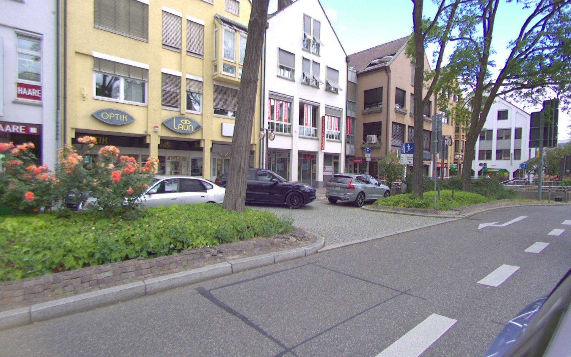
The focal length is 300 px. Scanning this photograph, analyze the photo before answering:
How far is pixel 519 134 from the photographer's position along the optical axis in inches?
2036

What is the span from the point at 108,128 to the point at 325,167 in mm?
19868

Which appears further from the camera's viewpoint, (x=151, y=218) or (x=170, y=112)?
(x=170, y=112)

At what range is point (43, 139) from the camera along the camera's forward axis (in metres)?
13.3

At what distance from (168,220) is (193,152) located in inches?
627

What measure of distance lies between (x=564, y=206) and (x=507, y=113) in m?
47.7

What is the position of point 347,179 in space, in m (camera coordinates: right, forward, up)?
(3.77, 16.96, -0.23)

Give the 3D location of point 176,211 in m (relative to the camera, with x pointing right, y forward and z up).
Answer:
(-2.13, 5.98, -0.71)

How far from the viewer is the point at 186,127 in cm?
1748

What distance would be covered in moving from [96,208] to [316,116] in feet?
72.4

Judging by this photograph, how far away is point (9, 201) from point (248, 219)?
4.01 metres

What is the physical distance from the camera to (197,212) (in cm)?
603

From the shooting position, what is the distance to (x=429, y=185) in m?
19.5

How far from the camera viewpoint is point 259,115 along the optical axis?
69.0ft

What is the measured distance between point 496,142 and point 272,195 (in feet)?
175

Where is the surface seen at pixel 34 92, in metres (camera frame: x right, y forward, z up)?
(-11.00, 13.16, 3.54)

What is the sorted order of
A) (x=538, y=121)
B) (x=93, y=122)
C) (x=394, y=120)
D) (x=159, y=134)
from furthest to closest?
(x=394, y=120), (x=538, y=121), (x=159, y=134), (x=93, y=122)

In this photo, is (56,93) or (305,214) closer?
(305,214)

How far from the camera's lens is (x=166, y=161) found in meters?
19.3

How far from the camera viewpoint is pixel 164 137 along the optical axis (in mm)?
18413

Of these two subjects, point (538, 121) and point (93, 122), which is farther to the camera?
point (538, 121)

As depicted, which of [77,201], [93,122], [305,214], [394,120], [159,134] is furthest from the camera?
[394,120]

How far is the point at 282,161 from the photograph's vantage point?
87.5 feet
